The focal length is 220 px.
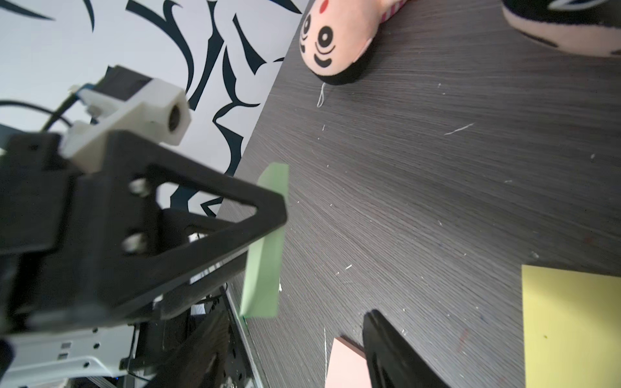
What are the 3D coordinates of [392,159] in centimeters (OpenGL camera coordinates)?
(10.7, 3.8, -25.0)

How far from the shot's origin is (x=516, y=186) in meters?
0.168

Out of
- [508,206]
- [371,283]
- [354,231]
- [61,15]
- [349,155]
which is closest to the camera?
[508,206]

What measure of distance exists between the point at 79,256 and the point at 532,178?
10.37 inches

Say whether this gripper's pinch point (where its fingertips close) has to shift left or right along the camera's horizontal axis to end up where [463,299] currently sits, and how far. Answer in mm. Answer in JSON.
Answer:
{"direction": "right", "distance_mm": 132}

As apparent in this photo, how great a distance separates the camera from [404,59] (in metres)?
0.272

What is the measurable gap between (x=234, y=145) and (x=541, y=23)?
1.923 ft

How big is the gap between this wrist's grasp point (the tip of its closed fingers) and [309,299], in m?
0.210

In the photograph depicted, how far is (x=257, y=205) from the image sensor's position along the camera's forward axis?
10.7cm

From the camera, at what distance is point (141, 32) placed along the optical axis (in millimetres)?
438

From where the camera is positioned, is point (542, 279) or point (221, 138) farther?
point (221, 138)

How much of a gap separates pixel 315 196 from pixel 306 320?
0.522 feet

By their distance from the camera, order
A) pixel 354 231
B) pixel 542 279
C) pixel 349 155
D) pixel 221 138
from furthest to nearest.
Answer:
pixel 221 138
pixel 349 155
pixel 354 231
pixel 542 279

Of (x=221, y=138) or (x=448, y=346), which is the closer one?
(x=448, y=346)

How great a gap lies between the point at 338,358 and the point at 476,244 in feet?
0.555

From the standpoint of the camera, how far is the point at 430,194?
0.695 feet

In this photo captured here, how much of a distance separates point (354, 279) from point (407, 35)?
292mm

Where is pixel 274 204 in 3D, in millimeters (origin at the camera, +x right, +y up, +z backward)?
(-13, -4, -111)

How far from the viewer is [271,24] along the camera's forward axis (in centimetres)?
54.4

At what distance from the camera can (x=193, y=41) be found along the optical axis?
0.483 metres

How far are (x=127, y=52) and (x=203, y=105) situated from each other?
0.161 metres

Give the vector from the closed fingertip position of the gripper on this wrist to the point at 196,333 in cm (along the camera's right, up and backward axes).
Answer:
(-3.8, 0.4, 1.6)

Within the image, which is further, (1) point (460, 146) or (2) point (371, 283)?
(2) point (371, 283)

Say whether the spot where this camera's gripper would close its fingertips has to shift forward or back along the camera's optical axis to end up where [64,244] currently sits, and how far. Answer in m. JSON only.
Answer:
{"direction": "back", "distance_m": 0.025}

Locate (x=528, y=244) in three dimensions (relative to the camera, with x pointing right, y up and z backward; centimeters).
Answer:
(16.5, -3.3, -15.6)

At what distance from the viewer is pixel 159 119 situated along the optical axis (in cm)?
14.0

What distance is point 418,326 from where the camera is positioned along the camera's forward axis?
0.193m
